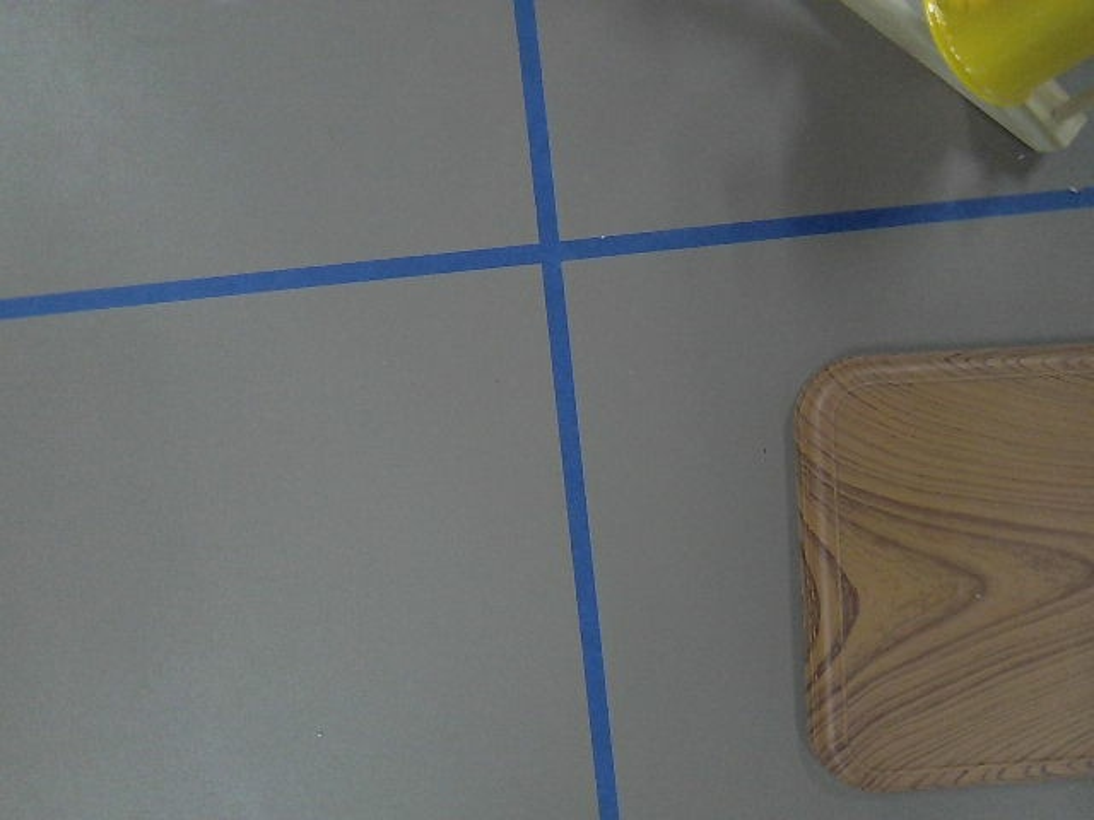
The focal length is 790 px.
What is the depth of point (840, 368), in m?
0.397
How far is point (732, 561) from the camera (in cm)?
41.0
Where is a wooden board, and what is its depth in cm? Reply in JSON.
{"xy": [958, 573], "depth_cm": 39.7}
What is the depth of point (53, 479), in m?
0.411
